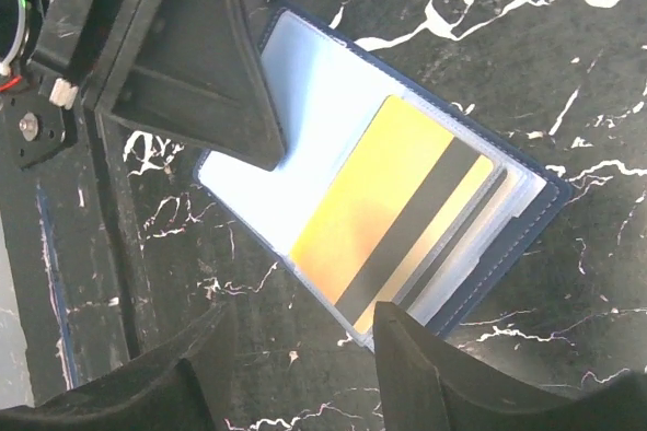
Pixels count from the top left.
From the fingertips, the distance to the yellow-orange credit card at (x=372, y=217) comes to 6 centimetres.
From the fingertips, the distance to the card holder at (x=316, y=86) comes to 11 centimetres.
